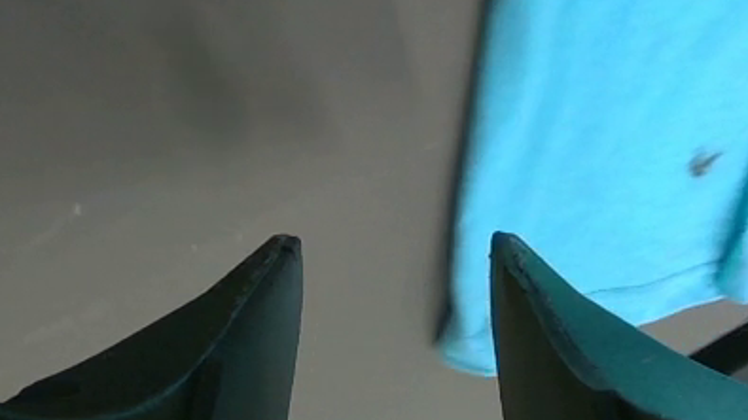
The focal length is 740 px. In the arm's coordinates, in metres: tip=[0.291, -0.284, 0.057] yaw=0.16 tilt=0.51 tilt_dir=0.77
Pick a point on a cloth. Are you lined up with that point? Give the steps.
Cloth: pixel (739, 19)
Where the gripper would land: (324, 152)
Error right in the image ≈ 0.123 m
Error up in the image ≈ 0.014 m
Image right, in the arm's axes = (cos(yaw), sin(yaw)) = (cos(0.16), sin(0.16)) = (0.987, 0.159)
Image up, in the arm's axes = (-sin(yaw), cos(yaw)) = (-0.159, 0.987)
Move = error right * image right + error up * image up = 0.123 * (0.987, 0.159) + 0.014 * (-0.159, 0.987) = (0.119, 0.033) m
Goal = tip + move = (0.291, -0.284) + (0.119, 0.033) = (0.410, -0.251) m
Distance to move = sqrt(0.119^2 + 0.033^2) = 0.123 m
Lined up (within 0.02 m)? 0.123 >= 0.02, so no
